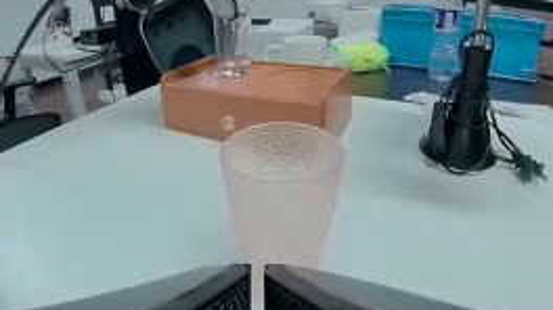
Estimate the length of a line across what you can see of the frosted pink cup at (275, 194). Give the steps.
Actual size ≈ 6.4 cm
Edge pixels: (227, 194), (338, 194)
Size in pixels = 338 − 227 = 111 px
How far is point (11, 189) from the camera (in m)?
0.320
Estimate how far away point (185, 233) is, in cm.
26.1
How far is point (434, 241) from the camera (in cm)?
23.1
